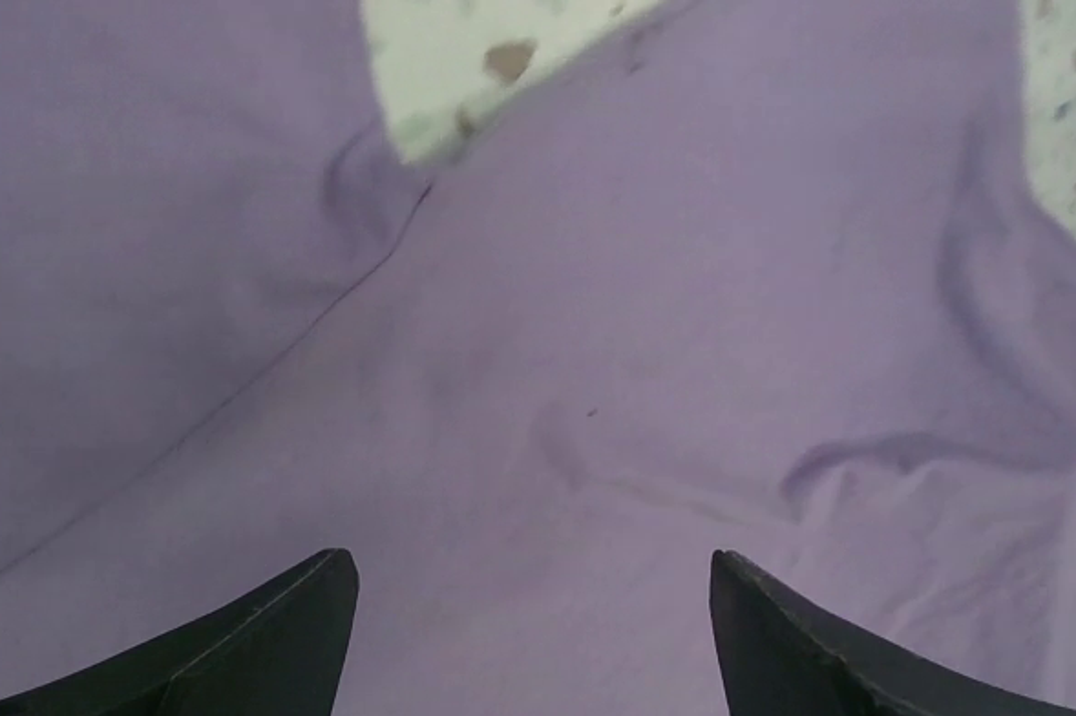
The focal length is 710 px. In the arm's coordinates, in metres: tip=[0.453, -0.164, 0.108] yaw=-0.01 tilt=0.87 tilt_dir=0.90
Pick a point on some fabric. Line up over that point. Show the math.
Fabric: pixel (600, 375)
Spot straight below the gripper: (362, 474)
Gap right in the picture ~ 0.096 m
Gap up in the picture ~ 0.026 m
Picture right, in the arm's axes = (cos(yaw), sin(yaw)) = (cos(-0.01), sin(-0.01)) = (1.000, -0.010)
Picture up, in the arm's axes = (-sin(yaw), cos(yaw)) = (0.010, 1.000)
Move = gap right * picture right + gap up * picture up = 0.096 * (1.000, -0.010) + 0.026 * (0.010, 1.000) = (0.096, 0.025) m
Goal = tip + move = (0.453, -0.164) + (0.096, 0.025) = (0.549, -0.139) m
Length of the move = sqrt(0.096**2 + 0.025**2) = 0.099 m
Lined up to begin with (within 0.02 m)? 0.099 >= 0.02, so no
